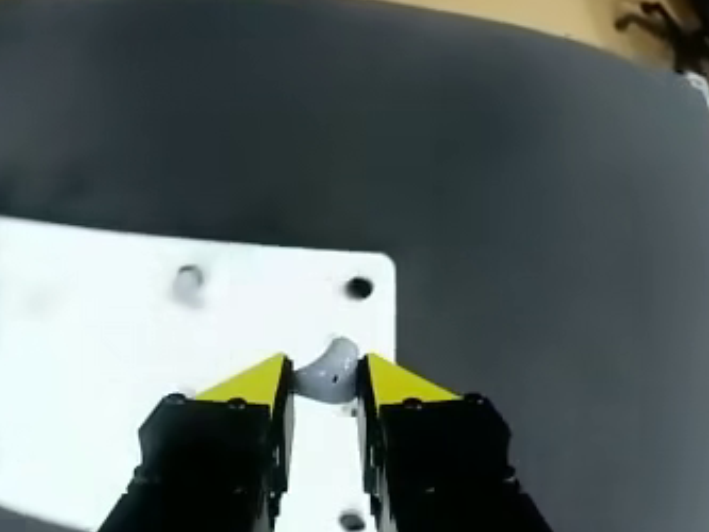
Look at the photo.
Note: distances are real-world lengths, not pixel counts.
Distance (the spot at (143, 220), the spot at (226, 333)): 7.3 cm
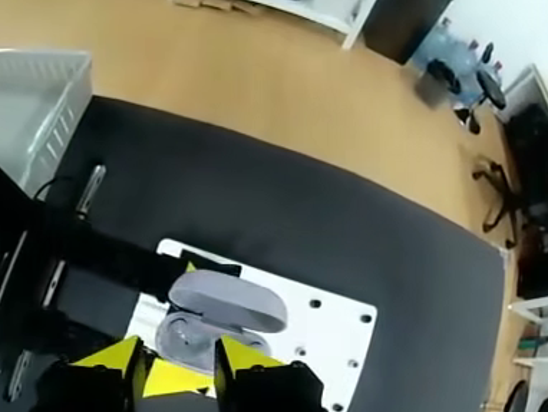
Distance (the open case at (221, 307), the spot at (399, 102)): 194.8 cm
